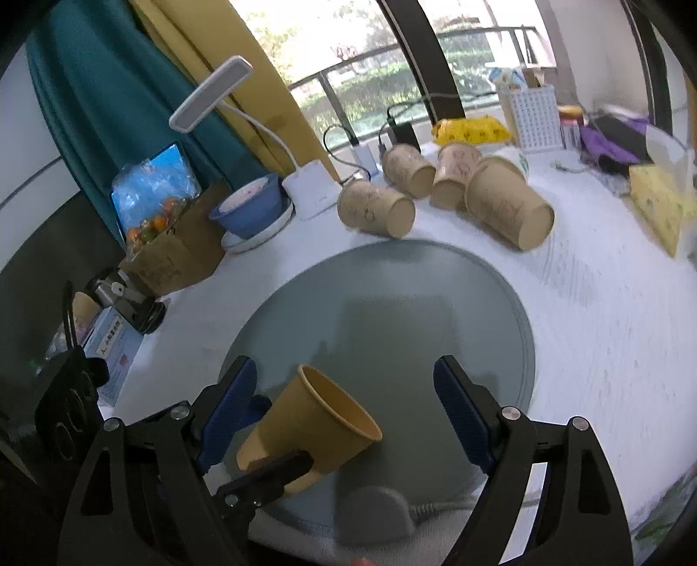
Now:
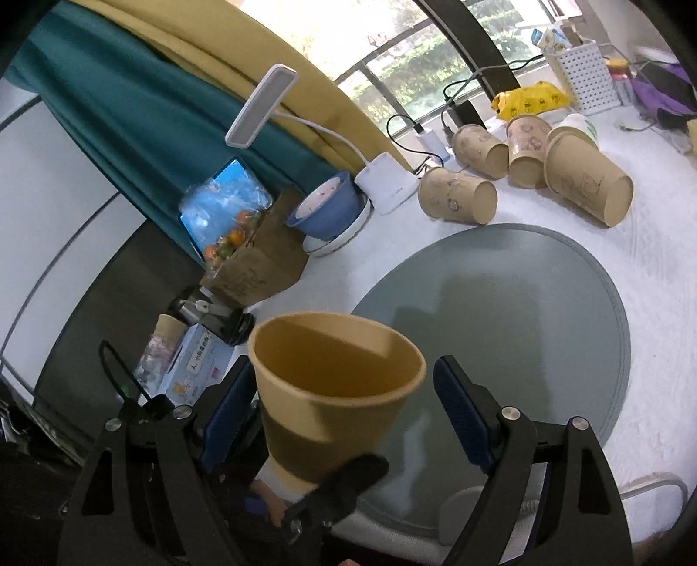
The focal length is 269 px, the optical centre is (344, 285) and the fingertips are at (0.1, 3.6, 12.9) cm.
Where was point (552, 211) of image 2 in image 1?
[468, 233]
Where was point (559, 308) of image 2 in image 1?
[467, 322]
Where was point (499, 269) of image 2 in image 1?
[409, 281]
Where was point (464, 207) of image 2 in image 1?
[379, 219]
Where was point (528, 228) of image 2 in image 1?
[441, 245]
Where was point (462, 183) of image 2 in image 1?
[382, 196]
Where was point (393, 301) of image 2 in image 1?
[299, 302]
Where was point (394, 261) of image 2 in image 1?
[304, 265]
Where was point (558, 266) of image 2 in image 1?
[467, 283]
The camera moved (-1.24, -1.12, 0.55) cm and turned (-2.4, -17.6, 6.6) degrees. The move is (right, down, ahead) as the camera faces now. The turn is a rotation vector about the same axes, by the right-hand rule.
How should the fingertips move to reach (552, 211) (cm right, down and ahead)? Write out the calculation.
Match in image 1: (468, 233)
Lens distortion: too large to triangulate
Estimated depth ≈ 21.1 cm
Right of the camera ≈ 21.8 cm
Down from the camera ≈ -7.7 cm
Offset = (right, down, depth) − fingertips = (21.8, -7.7, 21.1) − (0.1, 3.6, 12.9) = (21.7, -11.3, 8.2) cm
Would closing now pinch that exact spot? no
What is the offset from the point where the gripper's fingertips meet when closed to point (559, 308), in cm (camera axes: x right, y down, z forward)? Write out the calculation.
Match in image 1: (467, 322)
Lens distortion: too large to triangulate
Estimated depth ≈ 15.9 cm
Right of the camera ≈ 16.7 cm
Down from the camera ≈ 1.8 cm
Offset = (right, down, depth) − fingertips = (16.7, 1.8, 15.9) − (0.1, 3.6, 12.9) = (16.6, -1.8, 3.0) cm
Would closing now pinch that exact spot? no
